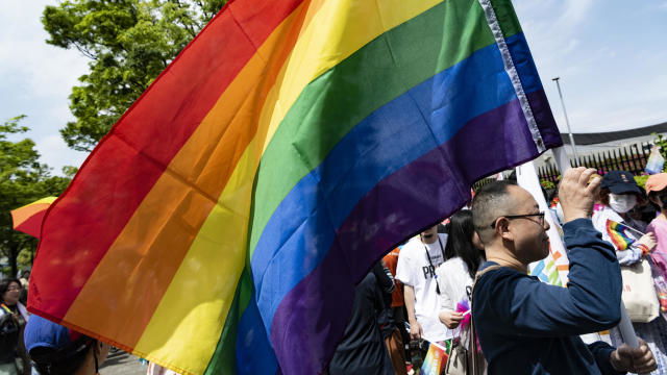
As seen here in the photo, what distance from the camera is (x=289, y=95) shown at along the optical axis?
97.3 inches

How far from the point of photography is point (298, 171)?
2.34 meters

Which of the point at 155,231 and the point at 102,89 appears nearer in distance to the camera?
the point at 155,231

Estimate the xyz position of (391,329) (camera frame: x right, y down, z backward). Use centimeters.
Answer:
(64, 157, -545)

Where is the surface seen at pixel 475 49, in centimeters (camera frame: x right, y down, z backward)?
(70, -68, -244)

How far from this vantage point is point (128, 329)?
7.75ft

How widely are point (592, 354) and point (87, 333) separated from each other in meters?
2.35

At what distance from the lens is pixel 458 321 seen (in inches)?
159

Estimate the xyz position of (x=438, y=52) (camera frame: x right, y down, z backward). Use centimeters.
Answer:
(52, -67, -246)

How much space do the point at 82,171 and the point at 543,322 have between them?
2146 mm

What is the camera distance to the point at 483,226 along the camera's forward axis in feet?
7.88

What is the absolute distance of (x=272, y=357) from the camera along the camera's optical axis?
2416mm

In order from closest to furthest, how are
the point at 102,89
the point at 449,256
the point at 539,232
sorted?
the point at 539,232 → the point at 449,256 → the point at 102,89

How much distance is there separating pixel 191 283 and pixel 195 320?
0.59 feet

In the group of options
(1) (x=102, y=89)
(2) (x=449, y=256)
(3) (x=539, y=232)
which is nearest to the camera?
(3) (x=539, y=232)

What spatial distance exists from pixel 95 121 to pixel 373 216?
18.5 m

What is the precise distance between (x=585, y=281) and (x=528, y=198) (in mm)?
518

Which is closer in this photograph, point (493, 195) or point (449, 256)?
point (493, 195)

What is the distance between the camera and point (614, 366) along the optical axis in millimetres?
2266

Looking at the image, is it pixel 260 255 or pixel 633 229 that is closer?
pixel 260 255

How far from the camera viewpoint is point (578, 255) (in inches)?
77.8

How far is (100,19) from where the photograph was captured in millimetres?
17578

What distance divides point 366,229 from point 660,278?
4.19 metres
